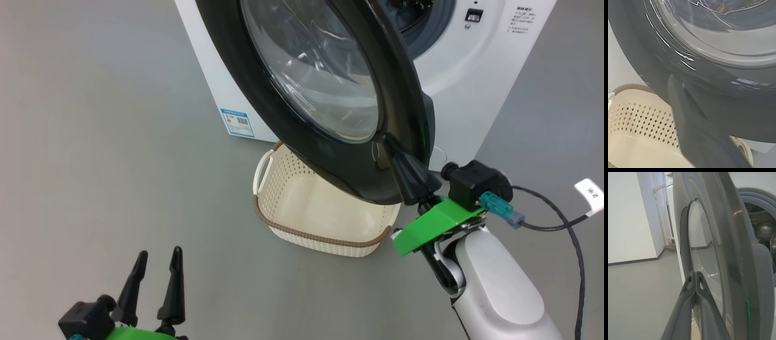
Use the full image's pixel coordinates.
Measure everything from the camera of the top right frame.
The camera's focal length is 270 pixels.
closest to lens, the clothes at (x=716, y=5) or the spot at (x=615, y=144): The clothes at (x=716, y=5).
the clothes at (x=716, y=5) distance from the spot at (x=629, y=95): 26.4cm.
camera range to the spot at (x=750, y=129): 53.8cm.
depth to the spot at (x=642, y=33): 51.0cm.
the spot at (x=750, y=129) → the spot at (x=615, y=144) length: 29.4cm.
